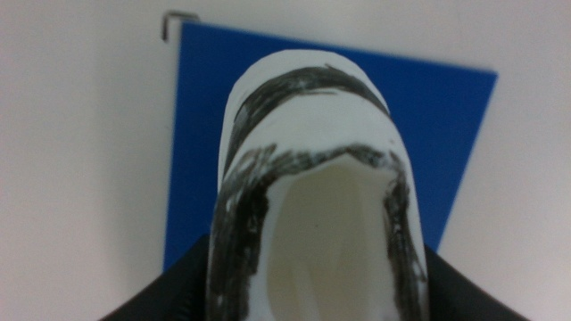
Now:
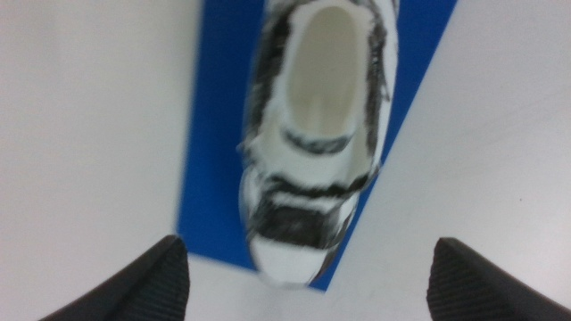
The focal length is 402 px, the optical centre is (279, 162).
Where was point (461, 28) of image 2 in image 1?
[493, 159]
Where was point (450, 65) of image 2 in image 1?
[486, 202]
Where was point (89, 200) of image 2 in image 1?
out of view
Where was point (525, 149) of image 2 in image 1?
out of view
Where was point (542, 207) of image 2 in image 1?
out of view
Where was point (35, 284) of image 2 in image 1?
out of view
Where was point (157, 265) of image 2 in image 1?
on the gripper
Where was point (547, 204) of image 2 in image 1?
out of view
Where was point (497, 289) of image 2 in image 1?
on the gripper
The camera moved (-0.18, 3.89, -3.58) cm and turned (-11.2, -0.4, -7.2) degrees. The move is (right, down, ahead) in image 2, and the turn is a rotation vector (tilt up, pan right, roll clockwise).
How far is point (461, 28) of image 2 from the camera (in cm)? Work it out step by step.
Same point in image 1: (493, 159)
Lens distortion: small
Without the rotation = (493, 159) rotated by (11.2, 0.4, 7.2) degrees = (503, 107)
Disparity in y = 107 - 28 = 79 px
Pixels from centre = 107 - 162 = -55 px
Depth = (focal length · move down - pixels from centre · move ahead) / disparity = (402 · 3.89 - (-55) · (-3.58)) / 79 = (1563.78 - 196.9) / 79 = 1366.88 / 79 = 17.3 cm
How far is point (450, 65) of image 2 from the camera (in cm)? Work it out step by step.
Same point in image 1: (486, 202)
Lens distortion: small
Without the rotation = (486, 202) rotated by (11.2, 0.4, 7.2) degrees = (486, 149)
Disparity in y = 149 - 65 = 84 px
Pixels from centre = 149 - 162 = -13 px
Depth = (focal length · move down - pixels from centre · move ahead) / disparity = (402 · 3.89 - (-13) · (-3.58)) / 84 = (1563.78 - 46.54) / 84 = 1517.24 / 84 = 18.1 cm
